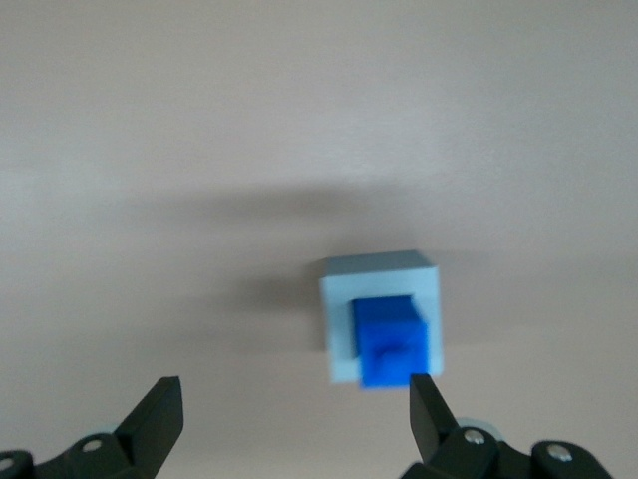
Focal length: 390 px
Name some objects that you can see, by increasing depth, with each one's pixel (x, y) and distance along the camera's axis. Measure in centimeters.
1. blue block: [391, 335]; 26.1 cm
2. light blue block: [347, 278]; 30.9 cm

